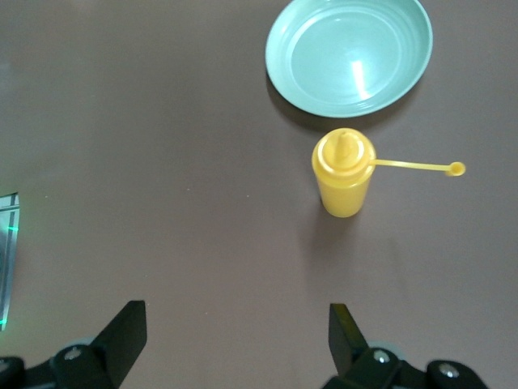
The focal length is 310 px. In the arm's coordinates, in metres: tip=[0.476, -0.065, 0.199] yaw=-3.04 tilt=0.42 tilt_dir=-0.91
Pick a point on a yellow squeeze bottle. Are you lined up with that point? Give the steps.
Yellow squeeze bottle: at (344, 161)
Where the gripper would land: (291, 288)
Offset right in the picture: about 0.061 m
Offset up in the picture: about 0.094 m
Picture right, in the arm's axes = (cos(yaw), sin(yaw)) = (cos(-3.04), sin(-3.04)) = (-0.995, -0.101)
Picture up, in the arm's axes = (-sin(yaw), cos(yaw)) = (0.101, -0.995)
Move = offset right * picture right + offset up * picture up = 0.061 * (-0.995, -0.101) + 0.094 * (0.101, -0.995) = (-0.051, -0.100) m
Target = tip + move = (0.476, -0.065) + (-0.051, -0.100) = (0.425, -0.165) m
Distance to move = sqrt((-0.051)^2 + (-0.100)^2) = 0.112 m
Lined up (within 0.02 m)? 0.112 >= 0.02, so no
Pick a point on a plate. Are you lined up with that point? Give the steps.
Plate: at (344, 58)
Where the gripper would land: (291, 288)
Offset right in the picture: about 0.080 m
Offset up in the picture: about 0.284 m
Picture right, in the arm's axes = (cos(yaw), sin(yaw)) = (cos(-3.04), sin(-3.04)) = (-0.995, -0.101)
Picture up, in the arm's axes = (-sin(yaw), cos(yaw)) = (0.101, -0.995)
Move = offset right * picture right + offset up * picture up = 0.080 * (-0.995, -0.101) + 0.284 * (0.101, -0.995) = (-0.051, -0.291) m
Target = tip + move = (0.476, -0.065) + (-0.051, -0.291) = (0.425, -0.356) m
Distance to move = sqrt((-0.051)^2 + (-0.291)^2) = 0.295 m
Lined up (within 0.02 m)? 0.295 >= 0.02, so no
